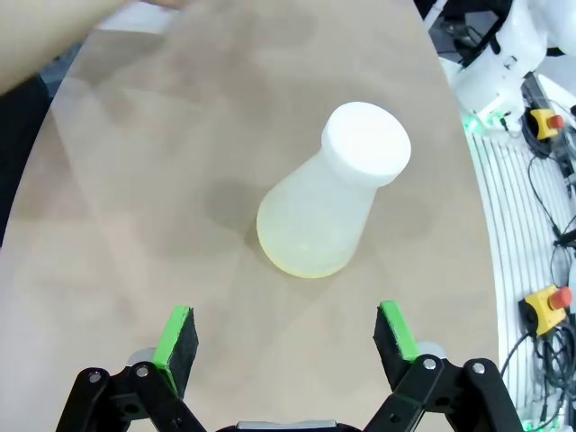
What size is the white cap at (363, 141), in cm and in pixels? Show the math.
True span ≈ 5.0 cm
Edges: (326, 123), (406, 163)
Span in pixels = sqrt((406 - 326)^2 + (163 - 123)^2) = 89 px
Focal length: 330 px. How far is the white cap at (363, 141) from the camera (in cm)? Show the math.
Distance from the camera = focal length * true span / span in pixels = 330 * 5.0 / 89 = 18.5 cm
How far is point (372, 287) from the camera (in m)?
0.325
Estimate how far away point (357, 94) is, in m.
0.419
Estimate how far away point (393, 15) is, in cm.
52.4
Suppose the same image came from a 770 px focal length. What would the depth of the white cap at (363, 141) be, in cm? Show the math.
Distance from the camera = focal length * true span / span in pixels = 770 * 5.0 / 89 = 43.3 cm
